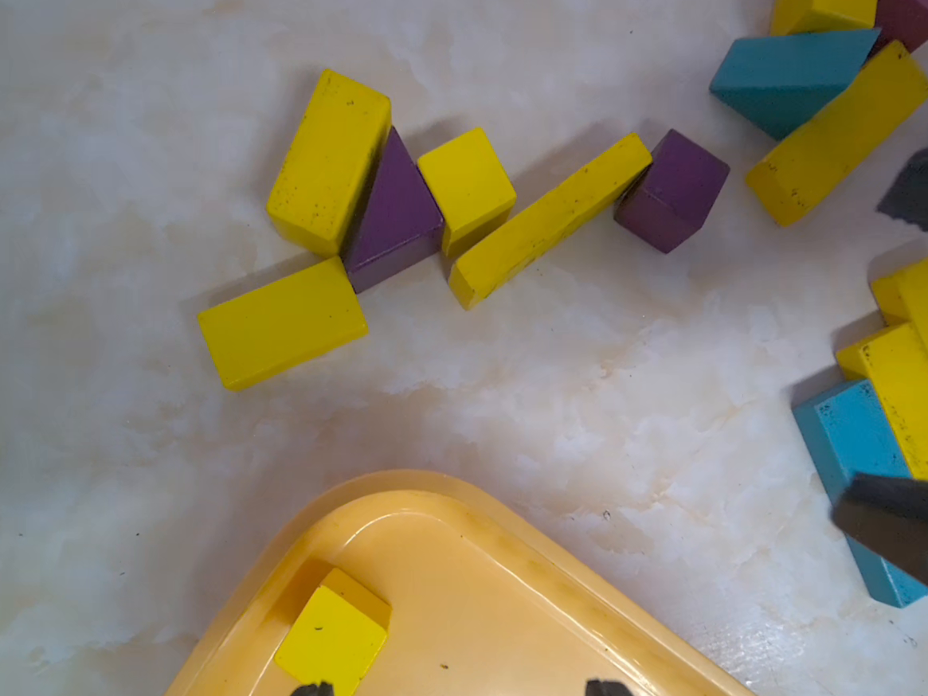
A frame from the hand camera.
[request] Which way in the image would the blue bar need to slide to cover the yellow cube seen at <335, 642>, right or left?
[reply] left
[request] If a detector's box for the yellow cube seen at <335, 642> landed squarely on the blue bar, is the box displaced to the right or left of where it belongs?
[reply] right
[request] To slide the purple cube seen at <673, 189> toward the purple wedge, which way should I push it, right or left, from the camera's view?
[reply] left
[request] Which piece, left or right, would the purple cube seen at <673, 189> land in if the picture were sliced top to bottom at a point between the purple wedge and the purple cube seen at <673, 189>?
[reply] right
